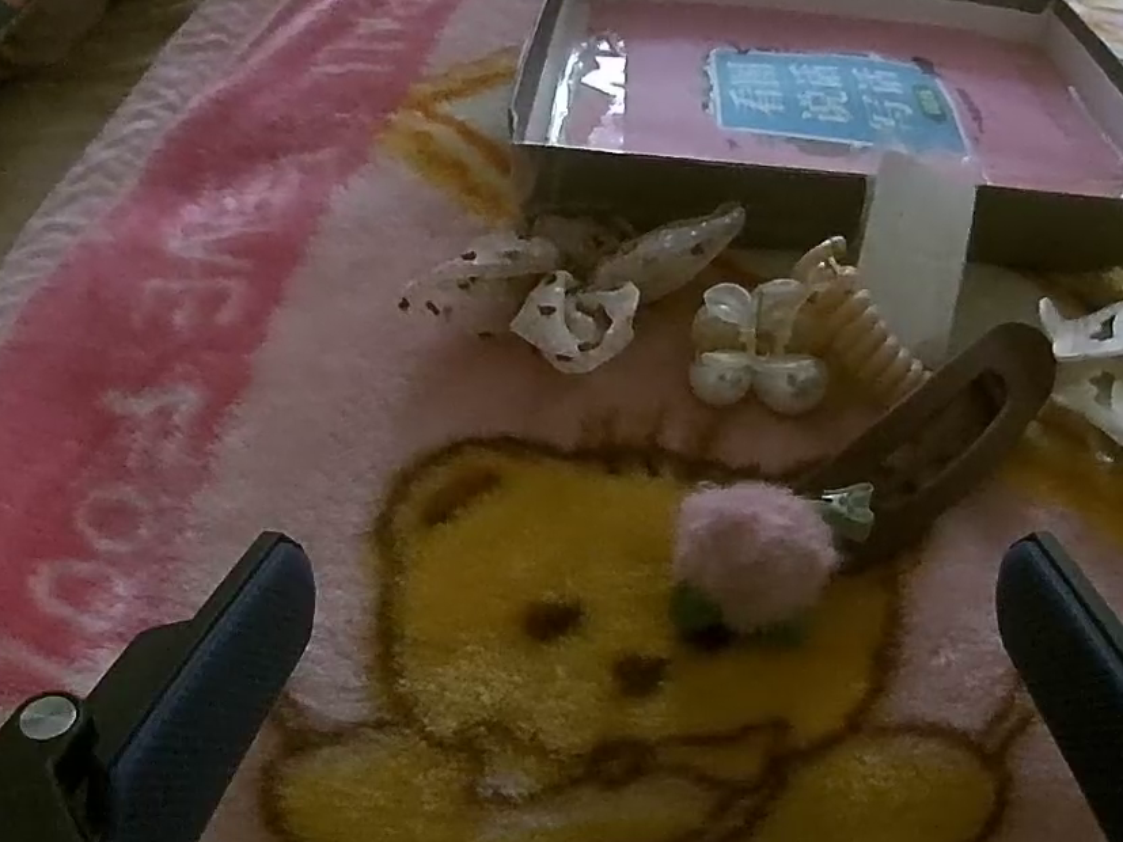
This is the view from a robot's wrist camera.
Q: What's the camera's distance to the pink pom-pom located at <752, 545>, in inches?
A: 7.6
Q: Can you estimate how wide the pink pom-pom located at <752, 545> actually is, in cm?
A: 4.0
